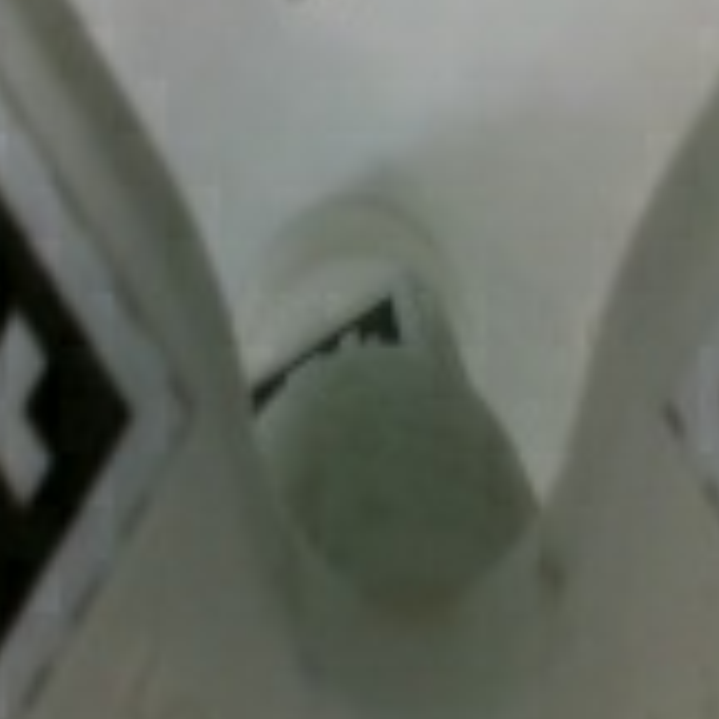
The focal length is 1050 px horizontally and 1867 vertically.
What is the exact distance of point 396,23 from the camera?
0.17 metres

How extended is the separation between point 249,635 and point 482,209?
0.12 meters

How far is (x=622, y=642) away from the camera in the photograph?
0.06 metres

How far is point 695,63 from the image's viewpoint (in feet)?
0.56

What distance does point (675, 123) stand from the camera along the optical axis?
172 mm

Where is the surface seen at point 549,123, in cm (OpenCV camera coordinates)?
(3.1, -2.1, 17.1)

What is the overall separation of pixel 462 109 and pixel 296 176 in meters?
0.03

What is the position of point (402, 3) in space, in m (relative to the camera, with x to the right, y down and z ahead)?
(0.007, -0.031, 0.167)

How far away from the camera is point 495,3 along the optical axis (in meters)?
0.17

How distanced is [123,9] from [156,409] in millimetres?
115

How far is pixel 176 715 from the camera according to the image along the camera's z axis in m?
0.06

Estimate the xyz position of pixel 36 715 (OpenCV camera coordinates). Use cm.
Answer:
(-1.9, 1.1, 6.0)

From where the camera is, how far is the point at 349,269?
0.512ft

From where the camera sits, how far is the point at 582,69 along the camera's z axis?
17.0 centimetres

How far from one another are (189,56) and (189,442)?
114 millimetres

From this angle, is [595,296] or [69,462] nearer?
[69,462]

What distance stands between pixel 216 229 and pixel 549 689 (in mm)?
117

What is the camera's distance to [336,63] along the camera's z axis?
168 mm

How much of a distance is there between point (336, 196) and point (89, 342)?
0.382 ft

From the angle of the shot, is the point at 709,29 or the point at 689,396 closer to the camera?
the point at 689,396
